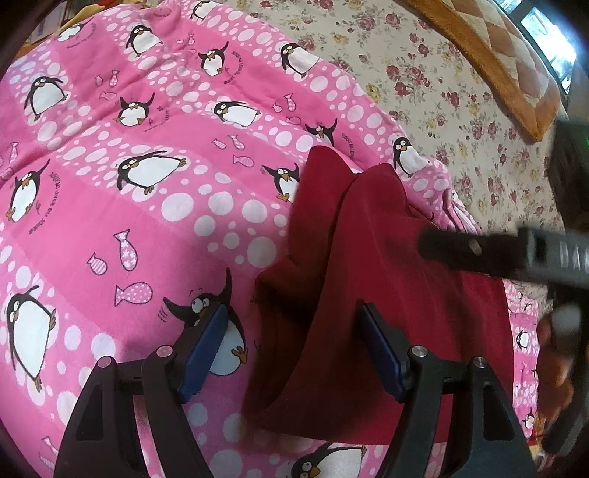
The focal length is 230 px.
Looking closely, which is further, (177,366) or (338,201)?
(338,201)

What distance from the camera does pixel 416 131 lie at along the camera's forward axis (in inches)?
10.21

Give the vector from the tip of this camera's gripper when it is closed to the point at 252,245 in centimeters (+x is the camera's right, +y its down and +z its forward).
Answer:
(-2.7, -3.6, 1.2)

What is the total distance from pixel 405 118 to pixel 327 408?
0.336 meters

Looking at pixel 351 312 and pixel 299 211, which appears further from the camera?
pixel 299 211

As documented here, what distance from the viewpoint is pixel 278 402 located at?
0.083 m

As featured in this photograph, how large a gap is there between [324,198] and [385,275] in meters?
0.067

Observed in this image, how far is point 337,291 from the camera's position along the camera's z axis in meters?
0.111

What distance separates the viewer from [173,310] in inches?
3.95

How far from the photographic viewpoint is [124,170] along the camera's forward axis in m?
0.124

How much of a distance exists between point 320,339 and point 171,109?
0.845ft

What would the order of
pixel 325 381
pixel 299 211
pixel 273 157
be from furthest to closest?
pixel 273 157
pixel 299 211
pixel 325 381

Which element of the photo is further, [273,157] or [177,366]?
[273,157]

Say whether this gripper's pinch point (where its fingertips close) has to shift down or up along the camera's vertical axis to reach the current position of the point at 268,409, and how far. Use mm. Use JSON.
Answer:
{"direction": "down", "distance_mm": 40}

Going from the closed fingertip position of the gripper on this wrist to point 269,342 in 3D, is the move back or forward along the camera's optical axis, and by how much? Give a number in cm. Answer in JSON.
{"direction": "back", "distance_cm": 1.9}

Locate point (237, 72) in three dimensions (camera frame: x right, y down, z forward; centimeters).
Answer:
(-7.5, -22.6, 22.3)

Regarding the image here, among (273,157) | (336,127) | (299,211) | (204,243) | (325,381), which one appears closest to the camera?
(325,381)

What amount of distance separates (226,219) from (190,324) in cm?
7.1

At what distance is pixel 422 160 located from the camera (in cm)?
23.7

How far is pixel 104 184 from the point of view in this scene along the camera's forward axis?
11.1 centimetres

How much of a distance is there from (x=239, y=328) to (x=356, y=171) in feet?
0.752

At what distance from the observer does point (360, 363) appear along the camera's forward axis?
0.098 meters

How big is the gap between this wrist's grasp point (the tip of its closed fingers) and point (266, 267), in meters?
0.029

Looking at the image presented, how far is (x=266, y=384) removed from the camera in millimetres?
100

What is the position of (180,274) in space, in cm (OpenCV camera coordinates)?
(-6.2, 1.5, 11.1)

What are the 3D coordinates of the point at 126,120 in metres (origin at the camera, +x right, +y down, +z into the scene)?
(-0.166, -0.125, 0.152)

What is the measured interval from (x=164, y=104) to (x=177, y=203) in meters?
0.157
